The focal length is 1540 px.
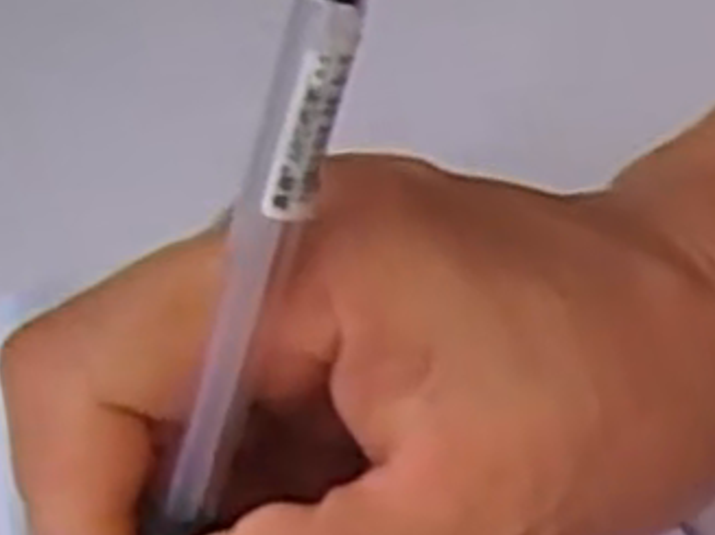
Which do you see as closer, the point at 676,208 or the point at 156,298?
the point at 156,298

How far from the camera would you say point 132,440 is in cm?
20.9

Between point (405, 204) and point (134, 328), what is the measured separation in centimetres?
4.2

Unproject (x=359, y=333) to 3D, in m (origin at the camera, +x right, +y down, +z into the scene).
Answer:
(0.000, 0.009, 0.213)

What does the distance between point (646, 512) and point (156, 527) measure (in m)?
0.071

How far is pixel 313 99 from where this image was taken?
18.9cm

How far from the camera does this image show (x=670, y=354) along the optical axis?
8.84 inches

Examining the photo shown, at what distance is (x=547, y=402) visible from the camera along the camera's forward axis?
0.215m

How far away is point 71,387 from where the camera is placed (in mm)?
207

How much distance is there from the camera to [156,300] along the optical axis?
20.8 centimetres

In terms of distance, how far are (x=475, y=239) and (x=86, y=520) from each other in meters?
0.067

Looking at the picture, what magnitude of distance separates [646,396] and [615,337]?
10 millimetres

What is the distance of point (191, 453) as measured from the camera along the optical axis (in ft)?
0.693

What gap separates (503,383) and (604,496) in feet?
0.074

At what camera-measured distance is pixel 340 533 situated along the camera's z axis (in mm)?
209

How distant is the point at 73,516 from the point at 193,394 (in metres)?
0.023

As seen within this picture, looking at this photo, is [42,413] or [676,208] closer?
[42,413]

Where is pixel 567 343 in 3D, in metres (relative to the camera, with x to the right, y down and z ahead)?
(0.030, 0.011, 0.217)

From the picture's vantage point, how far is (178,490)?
0.699 ft

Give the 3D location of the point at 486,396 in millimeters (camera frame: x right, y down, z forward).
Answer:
(18, 18, 215)
